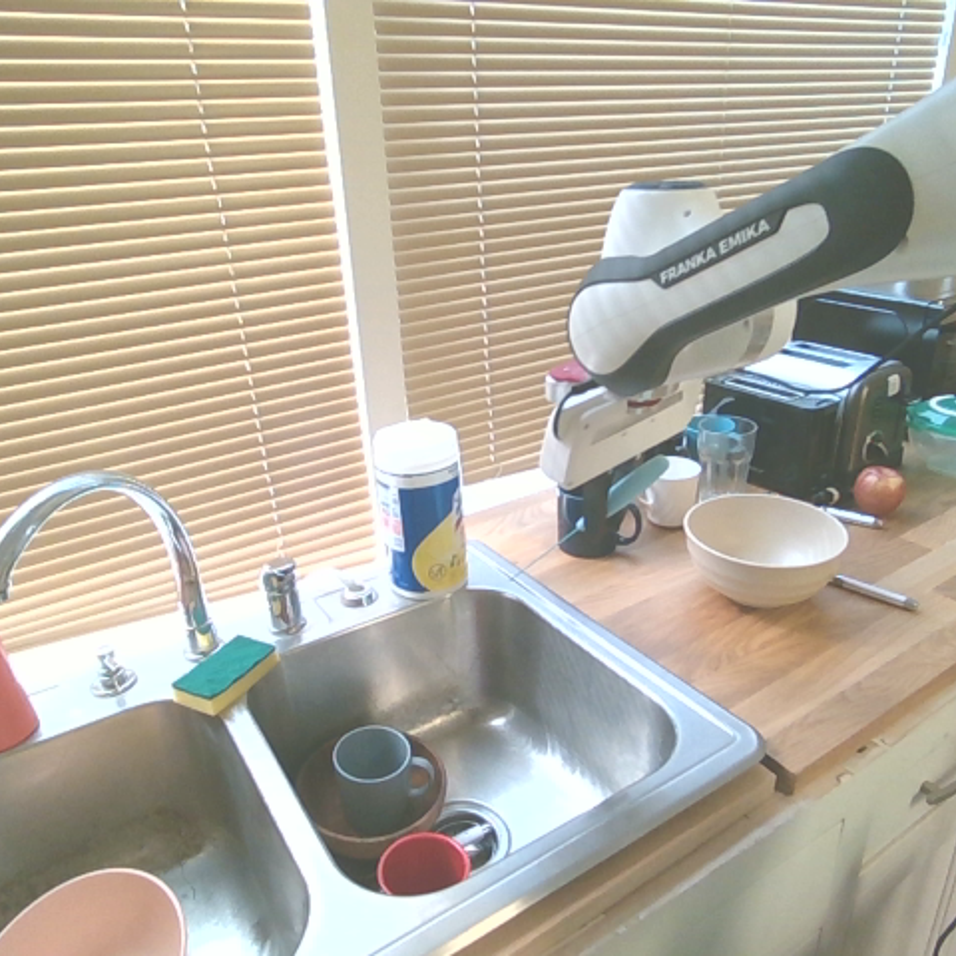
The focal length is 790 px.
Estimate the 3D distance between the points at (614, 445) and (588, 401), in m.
0.060
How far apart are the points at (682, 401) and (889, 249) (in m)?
0.374
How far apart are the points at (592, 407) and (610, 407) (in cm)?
2.2
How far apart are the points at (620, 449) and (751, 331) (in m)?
0.193
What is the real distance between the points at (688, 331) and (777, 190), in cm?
9.9
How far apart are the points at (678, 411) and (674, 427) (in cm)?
1.7
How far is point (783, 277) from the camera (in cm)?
44.6
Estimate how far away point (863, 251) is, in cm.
41.4
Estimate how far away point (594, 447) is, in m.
0.711
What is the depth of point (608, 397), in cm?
70.5
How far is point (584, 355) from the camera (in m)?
0.576
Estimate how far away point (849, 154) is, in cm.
41.4
